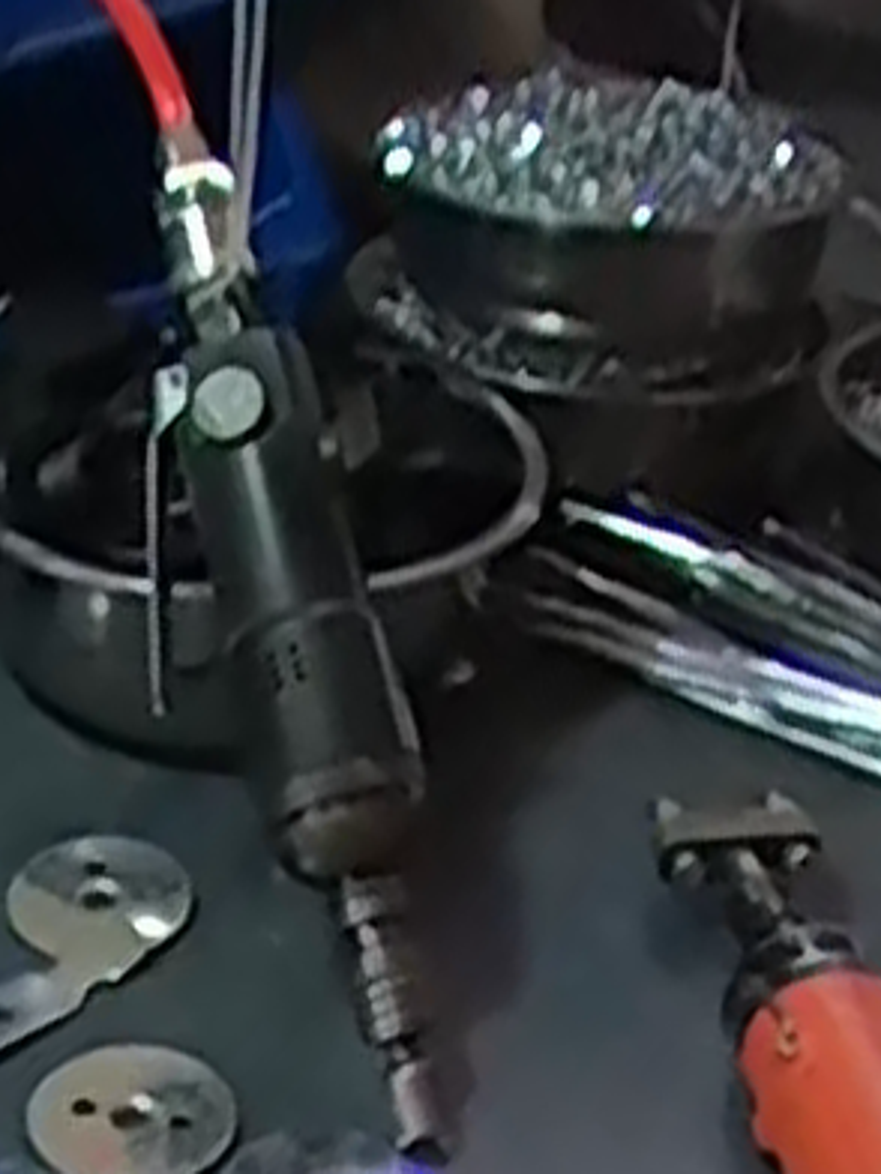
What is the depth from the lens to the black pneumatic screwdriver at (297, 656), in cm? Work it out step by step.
Opposite edges: (157, 191), (444, 1147)
True span parallel to the image plane ≈ 24.8 cm
Span in the image = √((444 − 157)² + (1147 − 191)²) = 998 px
Focal length ≈ 2210 px
Depth = focal length × true span ÷ span in the image = 2210 × 24.8 ÷ 998 = 54.9 cm
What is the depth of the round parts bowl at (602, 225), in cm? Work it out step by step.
Opposite edges: (375, 175), (847, 175)
True span parallel to the image plane ≈ 17.8 cm
Span in the image = 847 − 375 = 472 px
Depth = focal length × true span ÷ span in the image = 2210 × 17.8 ÷ 472 = 83.3 cm
